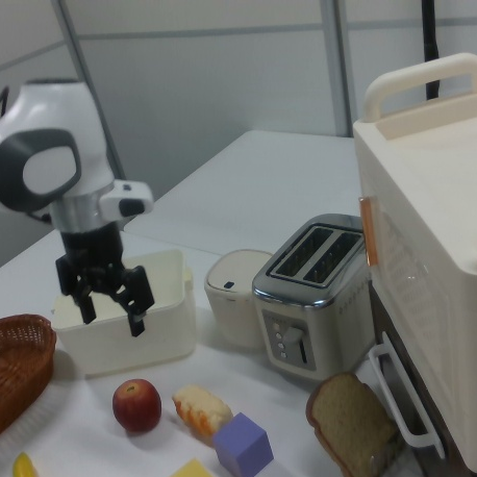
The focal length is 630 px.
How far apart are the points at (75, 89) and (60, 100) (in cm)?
2.5
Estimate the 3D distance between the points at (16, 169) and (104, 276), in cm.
22.0
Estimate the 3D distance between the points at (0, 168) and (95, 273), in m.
0.23
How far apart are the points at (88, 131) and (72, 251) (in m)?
0.16
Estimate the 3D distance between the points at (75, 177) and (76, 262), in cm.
13.4
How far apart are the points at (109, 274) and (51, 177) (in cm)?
18.1
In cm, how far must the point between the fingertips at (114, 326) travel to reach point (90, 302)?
5.2
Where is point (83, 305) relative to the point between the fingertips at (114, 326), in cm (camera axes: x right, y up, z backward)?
-4.4, 2.9, -0.5
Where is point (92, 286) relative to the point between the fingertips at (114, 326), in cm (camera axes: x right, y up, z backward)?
-2.4, 5.9, 3.3
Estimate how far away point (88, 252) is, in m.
0.81
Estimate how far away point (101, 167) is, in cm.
78.5
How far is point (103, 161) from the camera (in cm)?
79.1
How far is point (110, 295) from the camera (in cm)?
84.7
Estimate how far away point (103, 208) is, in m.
0.79
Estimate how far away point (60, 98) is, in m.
0.72
